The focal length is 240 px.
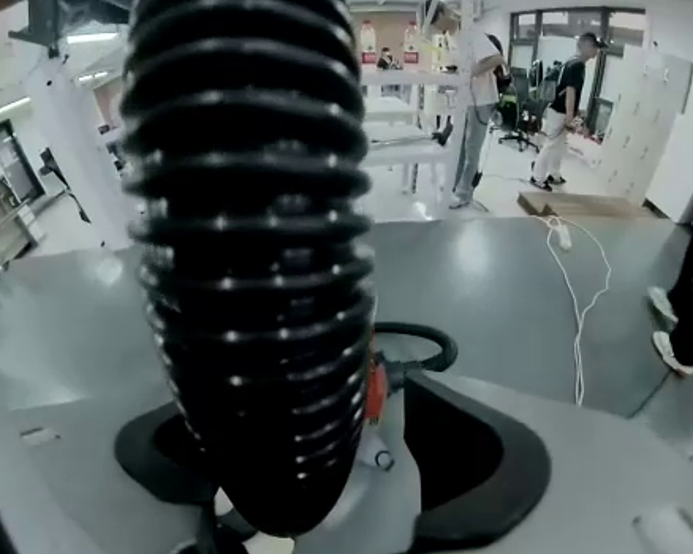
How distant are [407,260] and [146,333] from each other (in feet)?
4.02

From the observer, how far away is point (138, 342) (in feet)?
2.68

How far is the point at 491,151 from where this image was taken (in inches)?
112.97

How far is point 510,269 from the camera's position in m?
1.02

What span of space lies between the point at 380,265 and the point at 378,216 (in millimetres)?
562

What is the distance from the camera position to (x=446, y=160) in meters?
1.08

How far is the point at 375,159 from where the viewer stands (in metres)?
1.07

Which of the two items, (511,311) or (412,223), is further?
(412,223)

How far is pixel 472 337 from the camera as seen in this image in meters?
0.82

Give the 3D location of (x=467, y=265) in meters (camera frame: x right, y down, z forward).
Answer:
(0.555, -0.047, 1.050)

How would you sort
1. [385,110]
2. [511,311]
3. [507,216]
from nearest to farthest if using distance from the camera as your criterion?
[511,311]
[385,110]
[507,216]

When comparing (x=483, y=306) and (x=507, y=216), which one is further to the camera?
(x=507, y=216)

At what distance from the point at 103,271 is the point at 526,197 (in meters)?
3.33

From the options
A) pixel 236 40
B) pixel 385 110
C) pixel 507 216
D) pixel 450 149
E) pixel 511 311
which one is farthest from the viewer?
pixel 507 216

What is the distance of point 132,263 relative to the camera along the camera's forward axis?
3.758 ft

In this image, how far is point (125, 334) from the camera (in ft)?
2.73

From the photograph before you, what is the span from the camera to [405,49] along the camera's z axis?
30.58 inches

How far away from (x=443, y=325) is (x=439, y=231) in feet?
1.83

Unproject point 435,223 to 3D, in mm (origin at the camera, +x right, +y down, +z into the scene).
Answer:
(495, -284, 1267)

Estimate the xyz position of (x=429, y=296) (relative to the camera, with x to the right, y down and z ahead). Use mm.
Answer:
(333, 82, 950)

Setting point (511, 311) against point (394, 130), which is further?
point (394, 130)

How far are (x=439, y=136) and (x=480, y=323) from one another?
1.01m

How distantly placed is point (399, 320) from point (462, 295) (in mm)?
296
